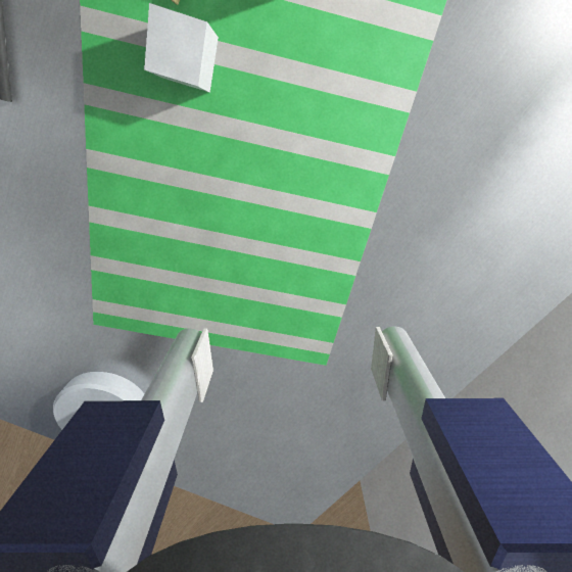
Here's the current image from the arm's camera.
Question: Depth reading at the block at (180, 48)?
Answer: about 188 millimeters

Question: Okay, pixel (252, 481) versus pixel (381, 14): which one's closer to the camera?
Answer: pixel (381, 14)

Question: Pixel (451, 153) from the block at (180, 48), distance?
Answer: about 195 millimeters

Question: Okay, pixel (1, 477) versus pixel (254, 184): which one's closer to the camera?
Answer: pixel (254, 184)

